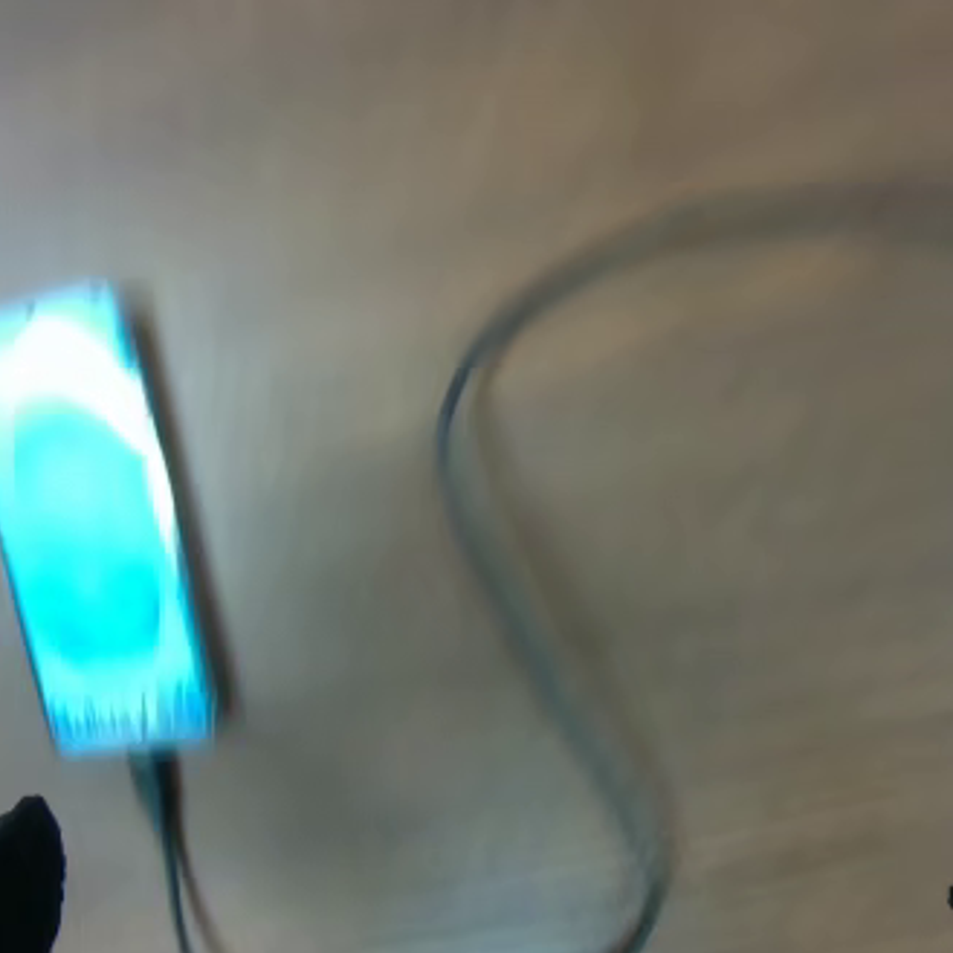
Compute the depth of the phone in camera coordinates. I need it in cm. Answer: ~30.2 cm
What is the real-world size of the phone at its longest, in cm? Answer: ~15.4 cm
